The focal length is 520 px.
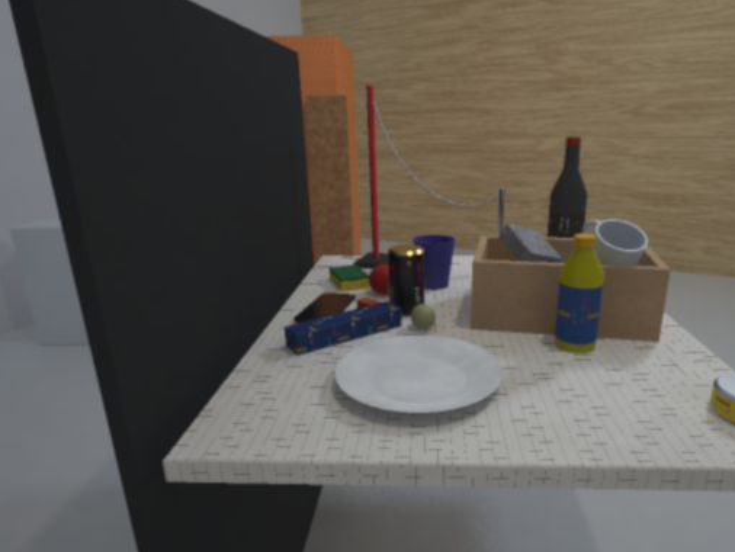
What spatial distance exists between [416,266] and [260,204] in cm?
31.2

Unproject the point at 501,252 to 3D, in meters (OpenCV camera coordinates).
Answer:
(0.266, -0.047, 1.012)

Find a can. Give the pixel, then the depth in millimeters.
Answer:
(405, 276), 922 millimeters

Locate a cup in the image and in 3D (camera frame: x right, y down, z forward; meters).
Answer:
[436,260], at (0.143, -0.031, 1.062)

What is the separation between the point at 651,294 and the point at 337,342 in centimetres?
49.8

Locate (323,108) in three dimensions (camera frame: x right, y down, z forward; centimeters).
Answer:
(-20.1, -78.8, 251.4)

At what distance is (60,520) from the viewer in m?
1.442

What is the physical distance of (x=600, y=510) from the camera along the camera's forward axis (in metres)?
1.339

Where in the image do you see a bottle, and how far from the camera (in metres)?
(578,298), 0.746 metres

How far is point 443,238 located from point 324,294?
283mm

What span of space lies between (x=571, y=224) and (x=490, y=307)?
0.343 metres

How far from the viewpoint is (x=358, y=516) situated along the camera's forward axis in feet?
4.529

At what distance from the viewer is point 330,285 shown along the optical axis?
1.149m

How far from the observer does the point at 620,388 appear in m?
0.664

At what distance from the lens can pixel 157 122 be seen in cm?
62.7

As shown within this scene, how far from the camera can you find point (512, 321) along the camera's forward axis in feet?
2.802

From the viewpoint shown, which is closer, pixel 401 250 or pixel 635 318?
pixel 635 318

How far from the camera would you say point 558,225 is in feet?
3.536

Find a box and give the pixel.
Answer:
(528, 244)
